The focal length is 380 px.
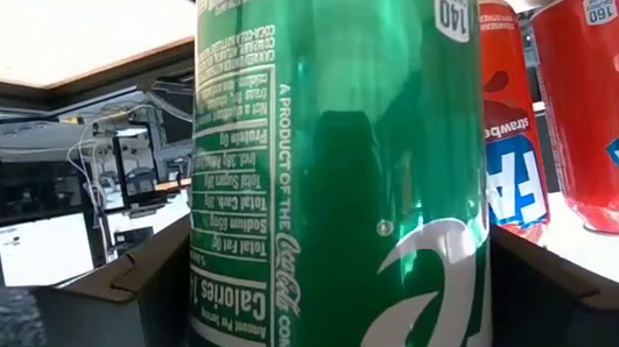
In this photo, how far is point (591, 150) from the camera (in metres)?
0.176

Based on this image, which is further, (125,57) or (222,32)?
(125,57)

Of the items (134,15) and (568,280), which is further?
(134,15)

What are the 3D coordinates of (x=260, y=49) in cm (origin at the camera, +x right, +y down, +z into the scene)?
(-0.9, -2.3, 7.0)

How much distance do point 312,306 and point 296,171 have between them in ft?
0.077

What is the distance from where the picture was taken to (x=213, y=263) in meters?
0.072

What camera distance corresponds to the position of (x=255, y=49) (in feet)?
0.231

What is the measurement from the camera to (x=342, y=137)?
66 millimetres

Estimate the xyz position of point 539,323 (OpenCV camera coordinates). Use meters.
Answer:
(0.043, 0.028, 0.072)

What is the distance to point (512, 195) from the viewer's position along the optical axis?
15.5cm

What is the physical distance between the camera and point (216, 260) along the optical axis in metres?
0.072

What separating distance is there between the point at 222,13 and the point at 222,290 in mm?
55

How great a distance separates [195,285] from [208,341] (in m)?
0.011

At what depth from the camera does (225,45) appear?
0.241 ft

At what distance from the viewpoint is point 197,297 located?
0.075 metres

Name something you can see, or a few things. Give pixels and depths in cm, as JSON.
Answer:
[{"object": "green can", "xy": [340, 161], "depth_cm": 6.6}]

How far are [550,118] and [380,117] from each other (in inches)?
6.57

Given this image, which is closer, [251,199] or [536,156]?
[251,199]
